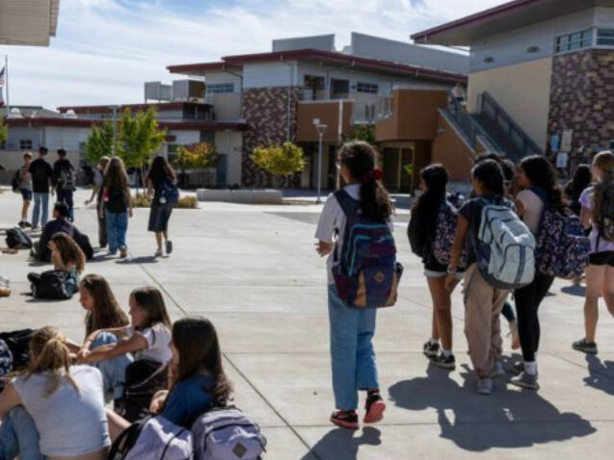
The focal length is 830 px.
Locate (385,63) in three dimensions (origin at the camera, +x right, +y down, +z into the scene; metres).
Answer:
(5.02, -10.85, 54.77)

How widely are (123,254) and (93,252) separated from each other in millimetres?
693

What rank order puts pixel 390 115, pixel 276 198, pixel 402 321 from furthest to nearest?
1. pixel 390 115
2. pixel 276 198
3. pixel 402 321

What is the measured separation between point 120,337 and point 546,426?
114 inches

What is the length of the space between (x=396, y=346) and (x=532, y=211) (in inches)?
75.2

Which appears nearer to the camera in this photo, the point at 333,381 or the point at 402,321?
the point at 333,381

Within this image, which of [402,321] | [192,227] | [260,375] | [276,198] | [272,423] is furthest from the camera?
[276,198]

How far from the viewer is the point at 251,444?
4.03m

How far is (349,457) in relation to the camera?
4.78 meters

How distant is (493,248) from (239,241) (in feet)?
37.8

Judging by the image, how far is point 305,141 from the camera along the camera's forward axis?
53981 mm

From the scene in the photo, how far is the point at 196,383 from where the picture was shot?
4239 millimetres

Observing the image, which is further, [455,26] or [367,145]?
[455,26]

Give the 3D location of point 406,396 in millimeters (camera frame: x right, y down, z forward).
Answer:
(731, 1239, 6127)

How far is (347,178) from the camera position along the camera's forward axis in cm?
525

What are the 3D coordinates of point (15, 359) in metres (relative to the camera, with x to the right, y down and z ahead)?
(-2.11, 0.94, 5.85)

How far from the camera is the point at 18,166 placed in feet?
201

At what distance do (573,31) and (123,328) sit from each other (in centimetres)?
3332

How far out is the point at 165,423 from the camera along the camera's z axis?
13.0 feet

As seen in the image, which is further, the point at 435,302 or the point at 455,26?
the point at 455,26

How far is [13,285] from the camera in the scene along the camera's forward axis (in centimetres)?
1008

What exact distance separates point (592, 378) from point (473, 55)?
38173 mm

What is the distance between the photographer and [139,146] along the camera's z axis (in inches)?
1666
